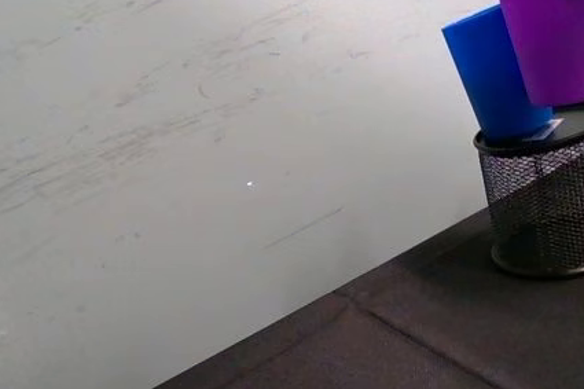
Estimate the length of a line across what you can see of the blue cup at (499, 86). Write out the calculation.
Actual size ≈ 8.6 cm
Endpoints: (466, 18), (524, 135)
Size in the image = sqrt((524 - 466)^2 + (135 - 18)^2) = 131 px
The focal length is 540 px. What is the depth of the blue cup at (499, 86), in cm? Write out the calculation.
Depth = focal length * actual size / size in the image = 540 * 8.6 / 131 = 35.5 cm
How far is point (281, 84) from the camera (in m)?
0.670
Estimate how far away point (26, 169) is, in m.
0.612
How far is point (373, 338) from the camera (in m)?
0.391
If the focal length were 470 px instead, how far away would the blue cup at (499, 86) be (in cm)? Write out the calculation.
Depth = focal length * actual size / size in the image = 470 * 8.6 / 131 = 30.9 cm
